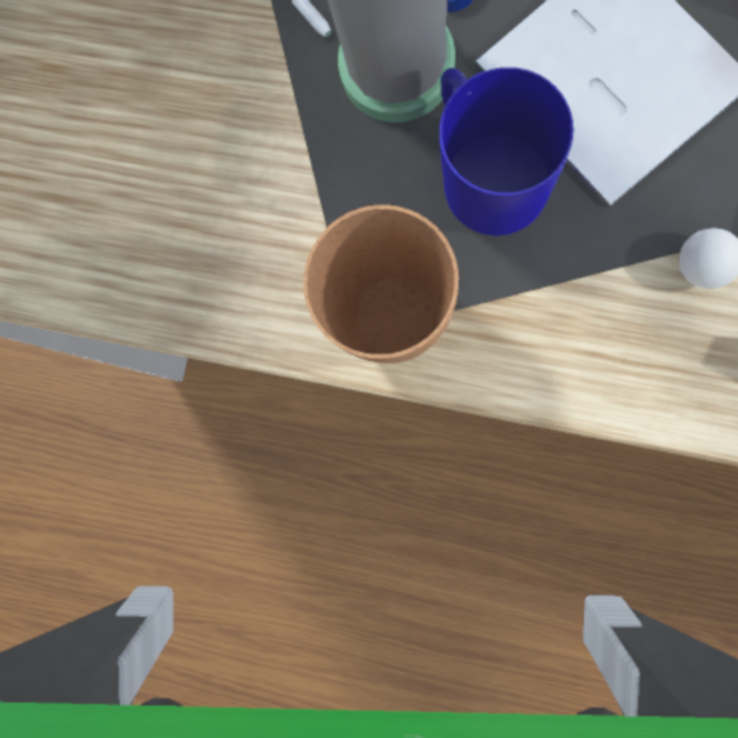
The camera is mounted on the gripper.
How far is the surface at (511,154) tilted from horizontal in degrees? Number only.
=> 0
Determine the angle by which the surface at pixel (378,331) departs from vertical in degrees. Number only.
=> 90
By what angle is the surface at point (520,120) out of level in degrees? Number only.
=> 89
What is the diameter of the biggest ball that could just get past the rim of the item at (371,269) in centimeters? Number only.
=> 8.8
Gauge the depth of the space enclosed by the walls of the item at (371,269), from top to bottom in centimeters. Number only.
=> 13.1
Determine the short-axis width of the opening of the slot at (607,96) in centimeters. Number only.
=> 1.1
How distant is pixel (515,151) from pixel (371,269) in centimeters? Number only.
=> 14.7
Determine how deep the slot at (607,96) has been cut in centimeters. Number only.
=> 0.4
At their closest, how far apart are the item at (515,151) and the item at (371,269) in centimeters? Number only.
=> 4.1
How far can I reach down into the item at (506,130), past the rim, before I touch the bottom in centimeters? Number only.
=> 10.2
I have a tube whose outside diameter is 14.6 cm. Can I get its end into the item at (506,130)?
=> No.
